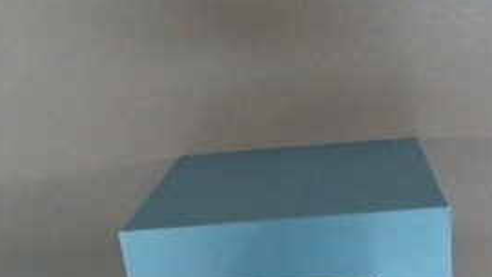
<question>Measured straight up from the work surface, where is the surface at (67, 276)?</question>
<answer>It's 0.0 inches up.</answer>
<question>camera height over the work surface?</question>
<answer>The camera is at 10.1 inches.</answer>
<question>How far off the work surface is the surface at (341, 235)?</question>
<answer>It's 3.1 inches up.</answer>
